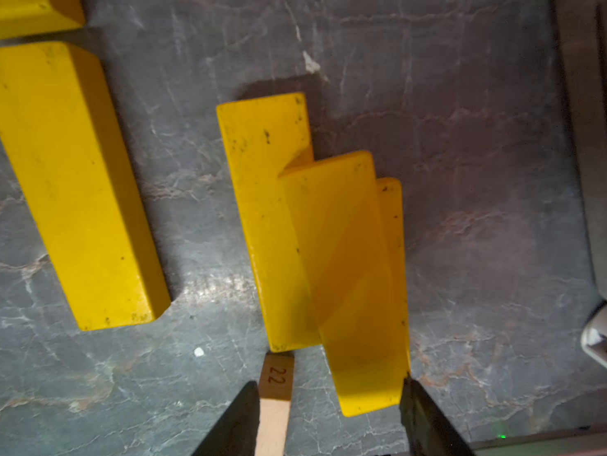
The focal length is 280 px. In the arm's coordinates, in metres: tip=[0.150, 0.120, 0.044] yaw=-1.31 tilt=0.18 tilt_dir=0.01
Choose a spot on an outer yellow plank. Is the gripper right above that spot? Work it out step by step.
Outer yellow plank: at (42, 83)
Where the gripper would land: (330, 376)
Gap right in the picture ≈ -0.091 m
Gap up in the picture ≈ 0.095 m
Picture right, in the arm's axes = (cos(yaw), sin(yaw)) = (cos(-1.31), sin(-1.31)) = (0.258, -0.966)
Picture up, in the arm's axes = (-sin(yaw), cos(yaw)) = (0.966, 0.258)
Move = gap right × picture right + gap up × picture up = -0.091 × (0.258, -0.966) + 0.095 × (0.966, 0.258) = (0.068, 0.112) m
New position = tip + move = (0.150, 0.120) + (0.068, 0.112) = (0.218, 0.232) m
Distance to move = √(0.068² + 0.112²) = 0.131 m
Lined up (within 0.02 m)? 0.131 ≥ 0.02, so no
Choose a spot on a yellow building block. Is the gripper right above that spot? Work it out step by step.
Yellow building block: at (25, 17)
Where the gripper would land: (330, 376)
Gap right in the picture ≈ -0.090 m
Gap up in the picture ≈ 0.111 m
Picture right, in the arm's axes = (cos(yaw), sin(yaw)) = (cos(-1.31), sin(-1.31)) = (0.258, -0.966)
Picture up, in the arm's axes = (-sin(yaw), cos(yaw)) = (0.966, 0.258)
Move = gap right × picture right + gap up × picture up = -0.090 × (0.258, -0.966) + 0.111 × (0.966, 0.258) = (0.084, 0.116) m
New position = tip + move = (0.150, 0.120) + (0.084, 0.116) = (0.234, 0.236) m
Distance to move = √(0.084² + 0.116²) = 0.143 m
Lined up (within 0.02 m)? 0.143 ≥ 0.02, so no
